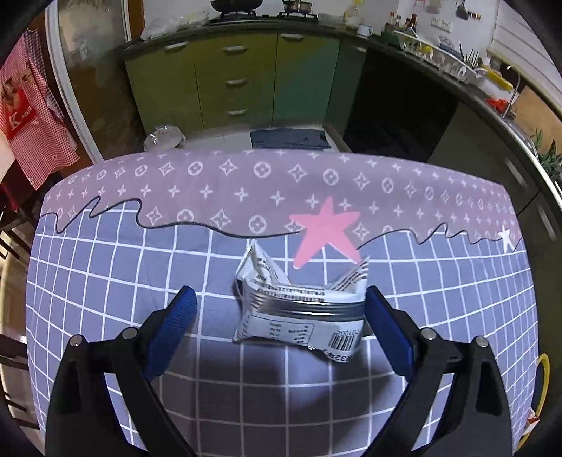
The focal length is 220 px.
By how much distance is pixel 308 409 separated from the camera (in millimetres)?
94

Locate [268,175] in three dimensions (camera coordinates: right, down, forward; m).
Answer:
(-0.008, -0.040, 0.156)

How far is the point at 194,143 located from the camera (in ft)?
4.25

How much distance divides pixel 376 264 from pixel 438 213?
96 millimetres

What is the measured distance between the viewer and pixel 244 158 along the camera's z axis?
0.516 ft

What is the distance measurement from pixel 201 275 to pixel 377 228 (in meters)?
0.14

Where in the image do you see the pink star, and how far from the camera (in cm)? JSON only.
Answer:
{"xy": [325, 230], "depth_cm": 15.6}

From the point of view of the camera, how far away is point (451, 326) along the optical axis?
0.12 m

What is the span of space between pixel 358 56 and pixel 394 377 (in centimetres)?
131.4

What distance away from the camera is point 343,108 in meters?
1.15

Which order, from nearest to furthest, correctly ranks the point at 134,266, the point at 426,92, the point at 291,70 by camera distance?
the point at 134,266
the point at 426,92
the point at 291,70

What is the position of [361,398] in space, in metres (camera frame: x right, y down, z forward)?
(0.052, 0.103, 0.097)

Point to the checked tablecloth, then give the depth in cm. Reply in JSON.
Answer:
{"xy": [105, 281], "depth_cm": 11.9}

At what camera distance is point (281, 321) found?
97mm

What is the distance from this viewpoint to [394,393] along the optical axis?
0.315 ft

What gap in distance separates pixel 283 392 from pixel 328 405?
0.03 metres

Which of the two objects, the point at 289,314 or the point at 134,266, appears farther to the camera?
the point at 134,266

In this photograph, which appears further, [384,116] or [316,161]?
[384,116]

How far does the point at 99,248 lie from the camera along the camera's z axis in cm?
12.8
